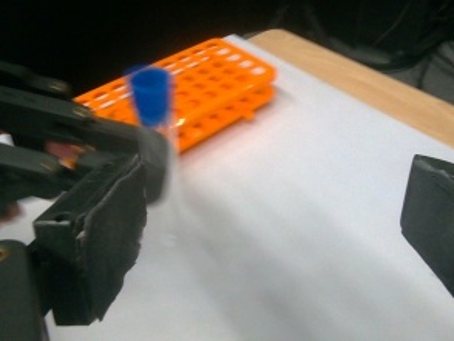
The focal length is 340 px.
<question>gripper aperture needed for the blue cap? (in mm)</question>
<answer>13 mm</answer>
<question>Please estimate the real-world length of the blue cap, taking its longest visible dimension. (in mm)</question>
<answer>22 mm</answer>
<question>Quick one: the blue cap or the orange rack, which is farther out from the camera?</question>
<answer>the orange rack</answer>
